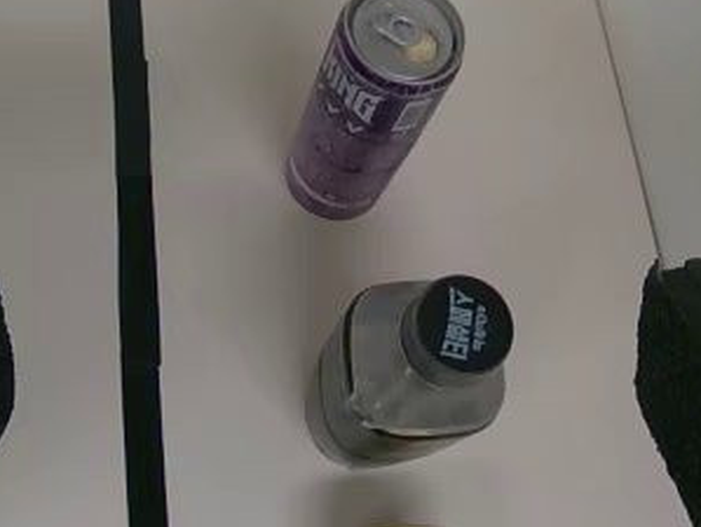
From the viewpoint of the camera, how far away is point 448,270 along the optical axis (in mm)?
529

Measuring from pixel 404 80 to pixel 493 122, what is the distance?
192 millimetres

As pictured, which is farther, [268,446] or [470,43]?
[470,43]

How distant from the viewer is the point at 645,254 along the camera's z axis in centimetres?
56.3

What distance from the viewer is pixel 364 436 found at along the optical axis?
0.39m

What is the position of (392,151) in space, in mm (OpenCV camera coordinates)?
(21, -54, 444)

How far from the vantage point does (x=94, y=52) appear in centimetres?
52.6

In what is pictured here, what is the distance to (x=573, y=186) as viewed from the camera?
1.862 feet

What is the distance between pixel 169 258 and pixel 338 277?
0.09 m

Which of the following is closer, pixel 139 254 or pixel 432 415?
pixel 432 415

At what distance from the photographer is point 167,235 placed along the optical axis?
0.50 m

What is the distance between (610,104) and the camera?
1.955 ft

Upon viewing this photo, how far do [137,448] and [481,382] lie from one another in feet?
0.62

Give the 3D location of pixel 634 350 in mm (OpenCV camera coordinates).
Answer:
(167, 51, 538)

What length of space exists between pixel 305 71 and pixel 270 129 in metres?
0.05

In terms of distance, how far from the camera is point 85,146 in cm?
50.6

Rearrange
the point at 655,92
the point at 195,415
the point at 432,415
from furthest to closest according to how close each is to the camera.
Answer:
the point at 655,92
the point at 195,415
the point at 432,415

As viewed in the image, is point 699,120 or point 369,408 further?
point 699,120

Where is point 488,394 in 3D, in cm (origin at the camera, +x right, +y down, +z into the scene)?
(5.6, 5.2, 36.9)

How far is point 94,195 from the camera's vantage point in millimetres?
498

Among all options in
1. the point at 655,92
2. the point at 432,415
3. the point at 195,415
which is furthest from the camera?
the point at 655,92

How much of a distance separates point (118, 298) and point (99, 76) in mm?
132

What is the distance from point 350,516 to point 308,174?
17.8cm
